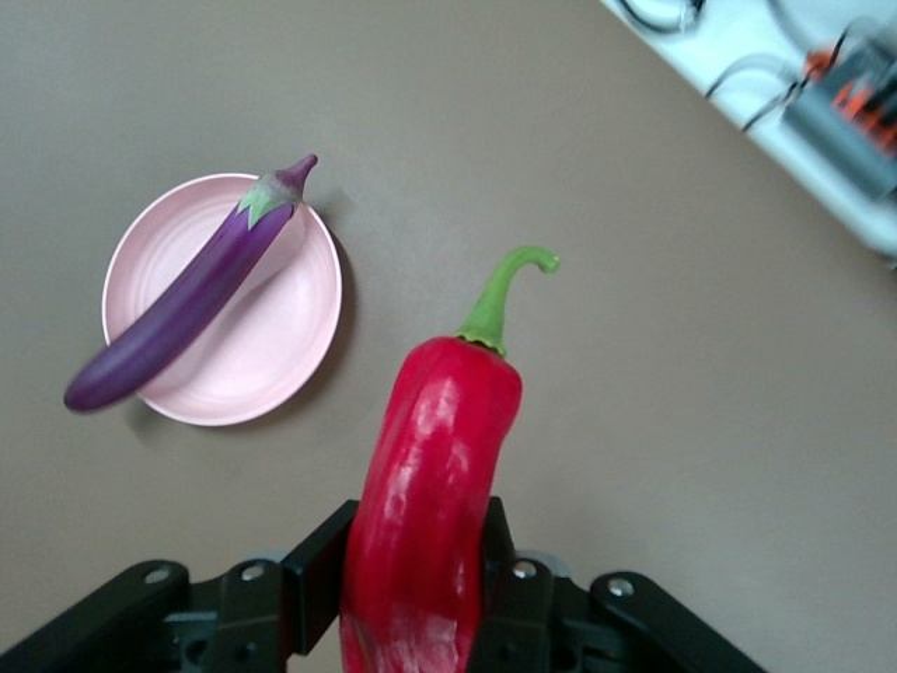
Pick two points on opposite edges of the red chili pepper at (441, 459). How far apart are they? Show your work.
Actual size ≈ 3.0 cm
Opposite edges: (376, 445), (493, 471)
Size in pixels = √((493 − 376)² + (471 − 445)²) = 120 px
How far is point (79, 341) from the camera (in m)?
0.455
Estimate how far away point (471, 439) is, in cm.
12.9
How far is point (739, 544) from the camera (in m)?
0.374
